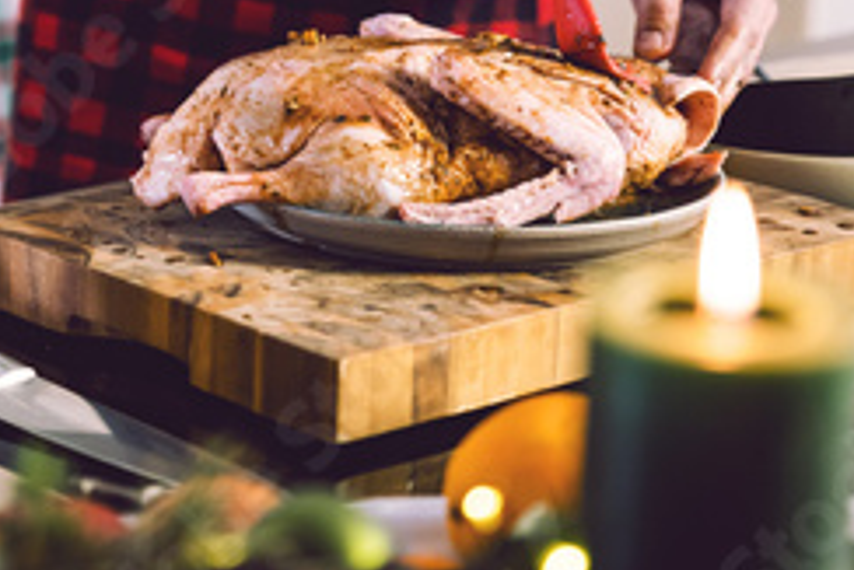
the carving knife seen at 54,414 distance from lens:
132.6 cm.
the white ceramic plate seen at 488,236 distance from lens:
147.9 cm.
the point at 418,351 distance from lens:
138.3 cm.
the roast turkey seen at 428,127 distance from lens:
154.7 cm.
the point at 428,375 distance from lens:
139.0 cm.
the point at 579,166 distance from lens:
152.0 cm.
